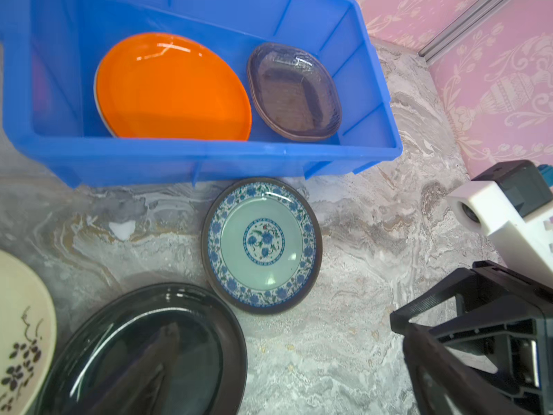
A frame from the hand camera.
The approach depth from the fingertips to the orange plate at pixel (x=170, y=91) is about 22 centimeters.
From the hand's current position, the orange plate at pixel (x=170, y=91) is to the left.
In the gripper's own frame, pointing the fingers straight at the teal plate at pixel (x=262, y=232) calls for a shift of 4 centimeters left and 7 centimeters down.
